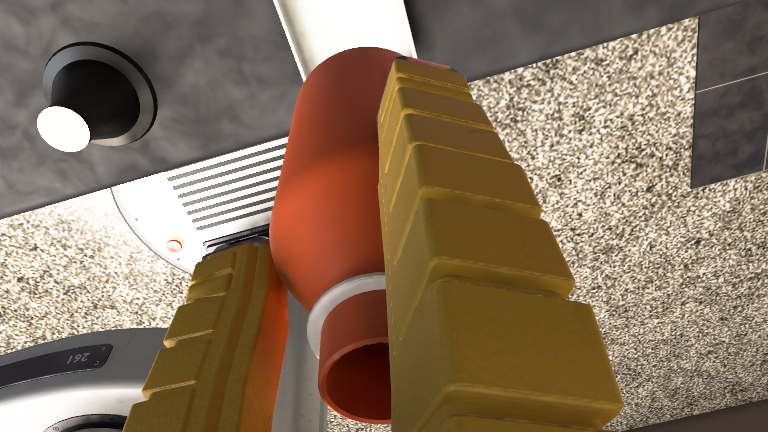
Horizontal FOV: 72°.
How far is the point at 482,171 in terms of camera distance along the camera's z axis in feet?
0.238

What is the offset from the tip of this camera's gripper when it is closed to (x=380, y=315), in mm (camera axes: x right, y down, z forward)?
(1, 13, -43)

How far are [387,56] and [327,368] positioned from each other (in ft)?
0.389

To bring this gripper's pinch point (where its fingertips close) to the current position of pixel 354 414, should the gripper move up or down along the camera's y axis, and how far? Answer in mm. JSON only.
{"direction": "down", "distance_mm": 35}

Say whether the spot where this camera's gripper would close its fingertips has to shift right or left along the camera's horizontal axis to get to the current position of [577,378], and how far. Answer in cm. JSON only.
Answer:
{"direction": "right", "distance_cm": 1.9}

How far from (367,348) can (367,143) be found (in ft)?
0.159

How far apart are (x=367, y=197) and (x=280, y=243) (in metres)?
0.026

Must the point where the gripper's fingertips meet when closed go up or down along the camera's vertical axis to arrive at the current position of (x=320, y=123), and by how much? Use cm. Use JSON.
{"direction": "up", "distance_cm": 3.1}

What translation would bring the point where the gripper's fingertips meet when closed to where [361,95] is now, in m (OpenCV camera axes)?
(-0.004, -0.040, 0.008)

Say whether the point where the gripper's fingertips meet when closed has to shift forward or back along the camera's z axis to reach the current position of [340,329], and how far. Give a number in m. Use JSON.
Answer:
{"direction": "back", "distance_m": 0.042}

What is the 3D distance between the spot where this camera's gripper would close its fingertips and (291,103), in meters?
0.348

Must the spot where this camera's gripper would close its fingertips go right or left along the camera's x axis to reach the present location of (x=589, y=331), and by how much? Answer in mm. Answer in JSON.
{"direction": "right", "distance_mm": 22}

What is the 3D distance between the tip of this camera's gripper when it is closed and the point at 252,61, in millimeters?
347

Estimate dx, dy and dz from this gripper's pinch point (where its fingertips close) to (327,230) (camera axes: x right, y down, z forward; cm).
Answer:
(-1.0, -0.3, -2.6)

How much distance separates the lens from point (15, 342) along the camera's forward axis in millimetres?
1646

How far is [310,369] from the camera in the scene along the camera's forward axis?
0.816 meters

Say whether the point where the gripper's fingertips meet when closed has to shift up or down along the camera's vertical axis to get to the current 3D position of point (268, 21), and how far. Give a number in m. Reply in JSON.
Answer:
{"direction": "up", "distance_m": 0.163}

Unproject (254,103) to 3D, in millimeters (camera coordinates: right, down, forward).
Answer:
(-114, -99, 461)

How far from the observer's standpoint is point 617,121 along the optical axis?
1373mm

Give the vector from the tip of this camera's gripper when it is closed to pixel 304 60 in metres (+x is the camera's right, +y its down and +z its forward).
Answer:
(-0.065, -0.136, 0.297)
